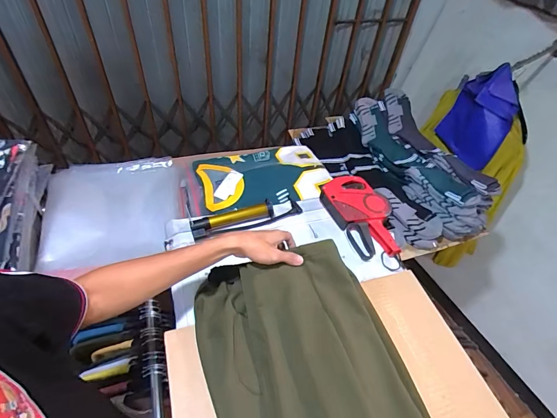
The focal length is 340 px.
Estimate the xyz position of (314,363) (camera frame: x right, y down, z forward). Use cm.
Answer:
(5.6, 24.4, 54.2)

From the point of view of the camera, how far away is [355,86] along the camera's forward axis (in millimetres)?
2077

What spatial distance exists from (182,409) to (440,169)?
90.1 centimetres

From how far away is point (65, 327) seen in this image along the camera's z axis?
0.401 meters

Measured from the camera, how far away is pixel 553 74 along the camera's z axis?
1.254m

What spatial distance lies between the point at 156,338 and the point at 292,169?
1.823 feet

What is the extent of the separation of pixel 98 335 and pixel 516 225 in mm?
1640

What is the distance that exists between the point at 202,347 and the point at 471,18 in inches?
65.74

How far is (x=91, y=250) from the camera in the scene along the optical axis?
82.8 cm

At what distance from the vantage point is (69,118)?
1612 millimetres

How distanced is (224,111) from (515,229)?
1.550 metres

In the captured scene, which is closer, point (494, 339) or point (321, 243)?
point (321, 243)

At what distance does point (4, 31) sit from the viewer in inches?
52.51

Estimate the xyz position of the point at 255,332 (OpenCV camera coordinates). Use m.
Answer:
(-0.040, 0.209, 0.582)

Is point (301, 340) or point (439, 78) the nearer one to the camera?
point (301, 340)

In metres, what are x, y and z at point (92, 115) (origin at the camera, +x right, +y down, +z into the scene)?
(-0.911, -0.461, 1.681)

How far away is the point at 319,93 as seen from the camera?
201.0 cm

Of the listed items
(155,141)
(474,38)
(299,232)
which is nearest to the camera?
(299,232)

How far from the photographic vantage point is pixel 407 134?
1.173 m

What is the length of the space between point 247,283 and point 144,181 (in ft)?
1.732

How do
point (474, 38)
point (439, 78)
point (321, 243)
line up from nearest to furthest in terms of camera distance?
point (321, 243), point (474, 38), point (439, 78)

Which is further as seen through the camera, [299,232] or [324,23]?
[324,23]

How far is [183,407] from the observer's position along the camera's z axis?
0.537 metres
